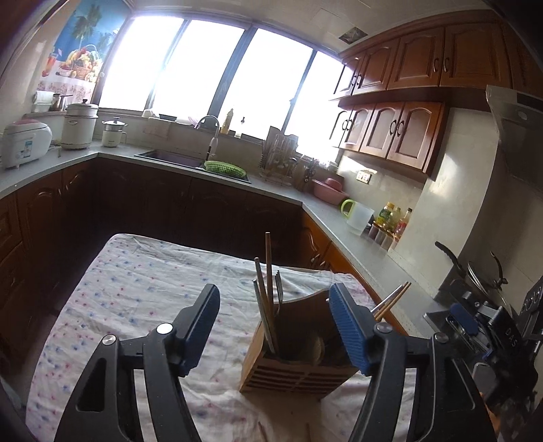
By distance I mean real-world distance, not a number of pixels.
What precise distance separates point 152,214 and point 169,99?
989 mm

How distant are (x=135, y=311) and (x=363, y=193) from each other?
64.05 inches

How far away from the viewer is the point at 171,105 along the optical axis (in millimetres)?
1310

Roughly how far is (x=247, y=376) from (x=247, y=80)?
1830mm

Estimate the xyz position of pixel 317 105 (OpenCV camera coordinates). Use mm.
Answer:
(392, -1144, 1627)

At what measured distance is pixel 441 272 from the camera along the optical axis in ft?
2.211

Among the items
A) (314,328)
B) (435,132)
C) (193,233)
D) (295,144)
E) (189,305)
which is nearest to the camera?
(314,328)

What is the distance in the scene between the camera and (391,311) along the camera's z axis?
1.780 feet

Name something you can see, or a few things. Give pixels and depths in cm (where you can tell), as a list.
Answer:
- metal fork (278, 284)
- grey counter (325, 211)
- slatted light-brown wooden utensil holder (299, 356): 23.0 cm
- bright window (210, 71)

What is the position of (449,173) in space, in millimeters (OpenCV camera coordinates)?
(822, -273, 698)

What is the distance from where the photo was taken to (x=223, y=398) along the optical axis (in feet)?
0.747

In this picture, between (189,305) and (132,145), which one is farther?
(132,145)

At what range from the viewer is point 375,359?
2.45 inches

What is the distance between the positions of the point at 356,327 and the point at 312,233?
1.084 m

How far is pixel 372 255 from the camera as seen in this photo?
0.881 metres

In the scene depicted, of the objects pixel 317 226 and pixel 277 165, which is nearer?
pixel 317 226

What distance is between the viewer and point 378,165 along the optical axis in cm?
137.5

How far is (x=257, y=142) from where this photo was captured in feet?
4.990
